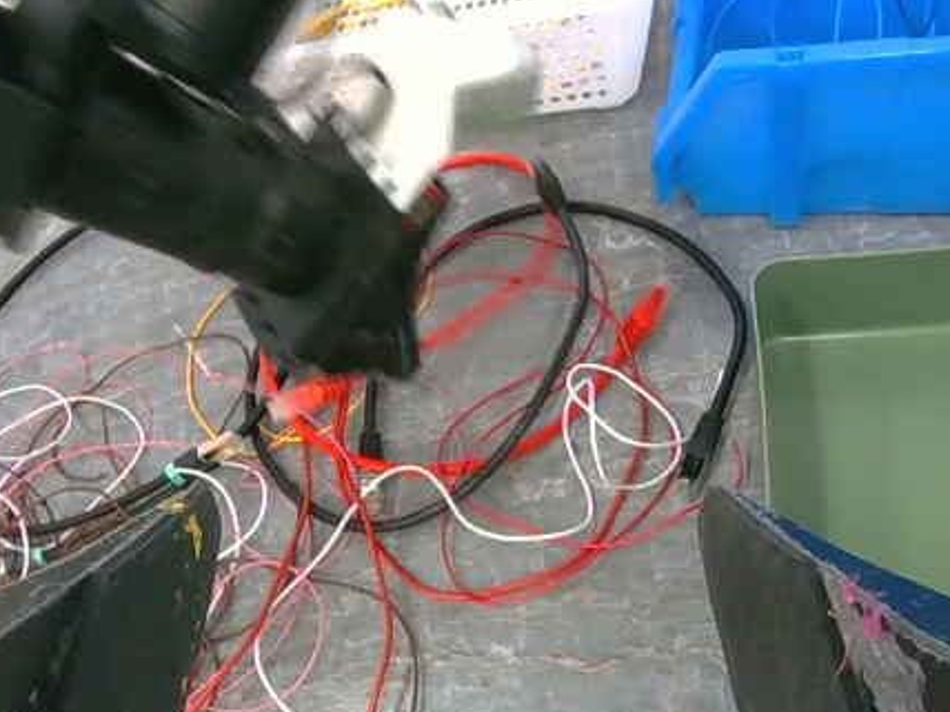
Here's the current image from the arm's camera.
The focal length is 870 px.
(1) In this photo, is the gripper on the right or the left side of the blue bin at (855,80)? Return JSON.
Solution: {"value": "left"}
(2) Does the gripper undershoot the blue bin at (855,80) with its fingertips when it advances 30 inches in its pointing direction? Return JSON.
Solution: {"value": false}
